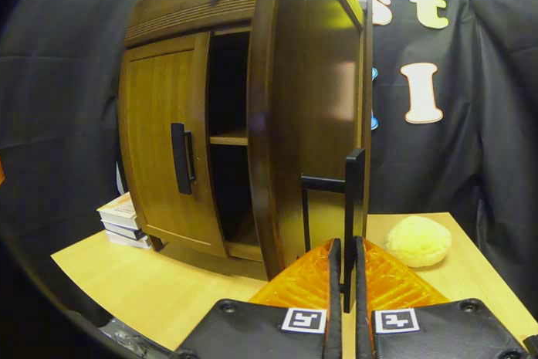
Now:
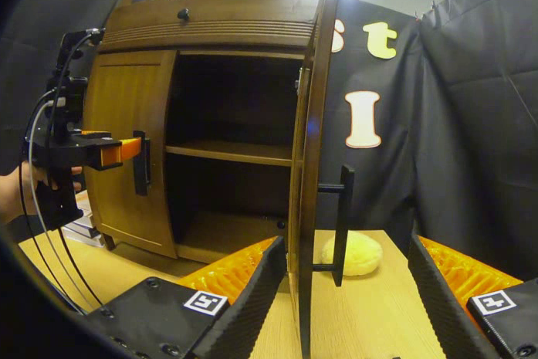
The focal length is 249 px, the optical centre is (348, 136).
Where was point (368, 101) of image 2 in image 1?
[425, 73]
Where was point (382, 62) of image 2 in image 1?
[435, 33]
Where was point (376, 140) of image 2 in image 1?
[437, 114]
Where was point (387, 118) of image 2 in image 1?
[446, 90]
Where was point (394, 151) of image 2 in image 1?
[457, 125]
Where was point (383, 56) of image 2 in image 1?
[435, 26]
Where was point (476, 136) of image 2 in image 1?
out of view
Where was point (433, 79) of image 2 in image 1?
[492, 48]
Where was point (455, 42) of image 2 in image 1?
[510, 8]
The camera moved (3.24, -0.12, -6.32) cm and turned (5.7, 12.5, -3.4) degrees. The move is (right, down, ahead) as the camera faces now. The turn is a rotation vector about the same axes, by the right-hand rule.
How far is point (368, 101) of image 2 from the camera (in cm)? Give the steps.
Same point in image 1: (425, 73)
Lens distortion: too large to triangulate
Depth by eye: about 122.5 cm
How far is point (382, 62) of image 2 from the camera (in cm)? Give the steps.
Same point in image 1: (435, 33)
Lens distortion: too large to triangulate
Depth by eye: about 127.2 cm
